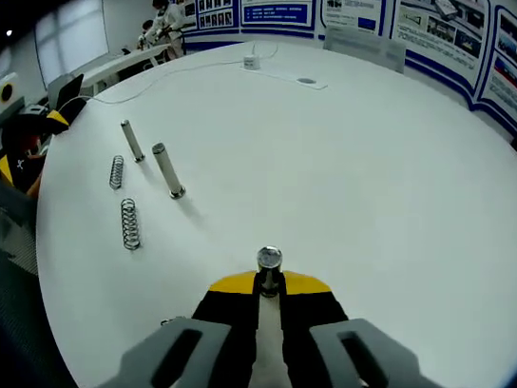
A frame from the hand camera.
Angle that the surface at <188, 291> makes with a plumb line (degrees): 90°
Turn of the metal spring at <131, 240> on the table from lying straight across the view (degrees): 60°
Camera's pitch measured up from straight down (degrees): 40°
